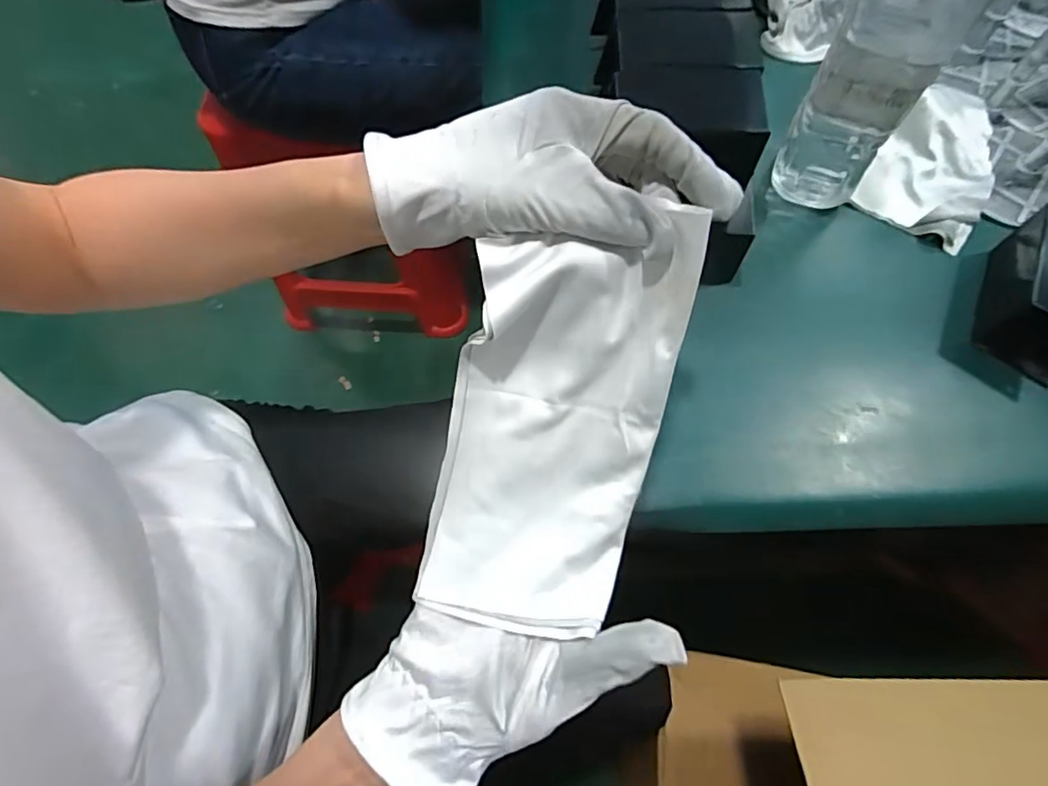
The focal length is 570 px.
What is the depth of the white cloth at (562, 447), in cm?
29.1
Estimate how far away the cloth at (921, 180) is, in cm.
46.0
